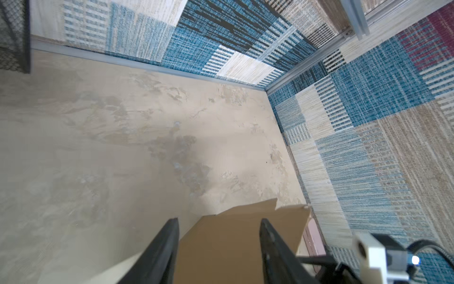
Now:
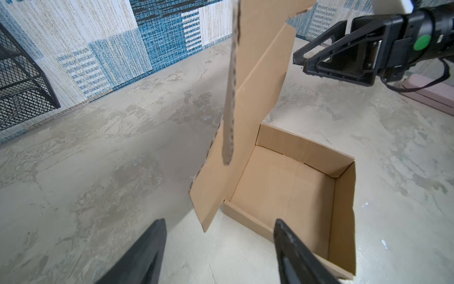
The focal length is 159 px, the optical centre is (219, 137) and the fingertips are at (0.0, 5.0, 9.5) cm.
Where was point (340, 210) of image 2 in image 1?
out of view
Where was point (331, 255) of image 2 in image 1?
out of view
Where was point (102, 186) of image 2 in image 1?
[28, 191]
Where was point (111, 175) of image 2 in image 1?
[47, 181]
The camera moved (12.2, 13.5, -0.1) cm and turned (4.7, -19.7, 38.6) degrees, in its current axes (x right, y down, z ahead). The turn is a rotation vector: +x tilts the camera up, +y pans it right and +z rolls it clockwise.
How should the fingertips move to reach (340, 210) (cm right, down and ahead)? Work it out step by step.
Match in image 1: out of view, so can't triangulate
Depth by eye ≈ 22.8 cm
Right of the camera ≈ 17.5 cm
Down from the camera ≈ 9.8 cm
From the fingertips = (right, down, depth) − fingertips = (17.5, 9.8, 22.8) − (0.0, 5.0, 9.5) = (17.5, 4.8, 13.3) cm
Would closing now pinch that exact spot? no
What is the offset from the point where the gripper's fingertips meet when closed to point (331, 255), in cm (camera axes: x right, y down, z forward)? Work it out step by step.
Match in image 1: out of view, so can't triangulate
Depth by eye ≈ 20.9 cm
Right of the camera ≈ 14.9 cm
Down from the camera ≈ 14.5 cm
From the fingertips = (right, down, depth) − fingertips = (14.9, 14.5, 20.9) − (0.0, 5.0, 9.5) = (14.9, 9.5, 11.4) cm
Would closing now pinch that exact spot? no
